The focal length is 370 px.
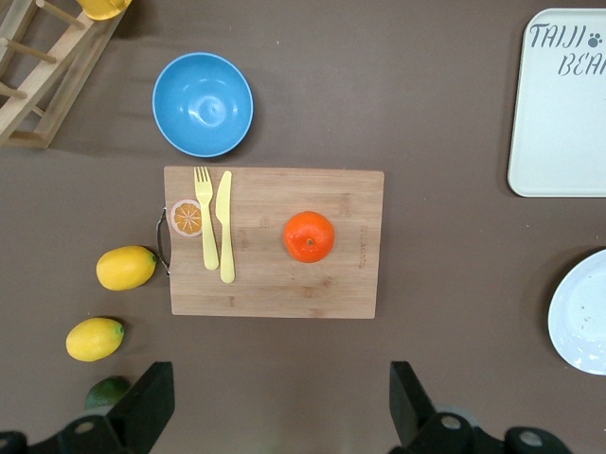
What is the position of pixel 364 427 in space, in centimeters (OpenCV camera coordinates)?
(10.4, 35.1, 65.3)

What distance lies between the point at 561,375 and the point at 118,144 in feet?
2.731

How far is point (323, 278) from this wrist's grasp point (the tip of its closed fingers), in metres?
0.421

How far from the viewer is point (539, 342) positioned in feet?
2.055

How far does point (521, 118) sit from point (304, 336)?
1.580 feet

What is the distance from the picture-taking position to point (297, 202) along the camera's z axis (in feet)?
1.832

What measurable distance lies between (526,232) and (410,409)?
57.2cm

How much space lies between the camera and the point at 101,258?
0.542 metres

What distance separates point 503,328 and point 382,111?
417 mm

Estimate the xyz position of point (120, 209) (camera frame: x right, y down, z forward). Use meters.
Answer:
(-0.290, -0.034, 0.571)

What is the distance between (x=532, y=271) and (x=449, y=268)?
140 mm

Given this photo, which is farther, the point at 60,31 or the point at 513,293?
the point at 513,293

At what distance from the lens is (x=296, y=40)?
1.723 ft

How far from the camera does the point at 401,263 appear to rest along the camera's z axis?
0.594 metres

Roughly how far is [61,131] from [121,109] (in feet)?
0.326

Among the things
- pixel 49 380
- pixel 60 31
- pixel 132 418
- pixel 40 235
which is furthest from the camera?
pixel 49 380

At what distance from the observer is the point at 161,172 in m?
0.560

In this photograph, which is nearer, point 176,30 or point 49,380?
point 176,30

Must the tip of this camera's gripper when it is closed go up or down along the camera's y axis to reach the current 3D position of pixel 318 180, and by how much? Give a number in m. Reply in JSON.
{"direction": "up", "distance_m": 0.139}

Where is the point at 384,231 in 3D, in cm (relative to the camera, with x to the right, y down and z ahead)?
(12.5, 0.0, 58.3)

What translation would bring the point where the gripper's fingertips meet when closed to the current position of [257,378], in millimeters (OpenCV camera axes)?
(-74, 193, 467)

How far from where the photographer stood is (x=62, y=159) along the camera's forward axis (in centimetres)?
55.4

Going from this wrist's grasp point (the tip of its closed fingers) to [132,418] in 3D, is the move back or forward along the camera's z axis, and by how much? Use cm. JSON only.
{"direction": "back", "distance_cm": 4.9}

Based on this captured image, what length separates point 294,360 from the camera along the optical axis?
0.625 meters

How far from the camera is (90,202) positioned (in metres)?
0.568

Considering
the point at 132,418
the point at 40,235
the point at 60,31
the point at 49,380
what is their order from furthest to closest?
the point at 49,380
the point at 40,235
the point at 60,31
the point at 132,418

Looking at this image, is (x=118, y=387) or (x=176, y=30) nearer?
(x=176, y=30)
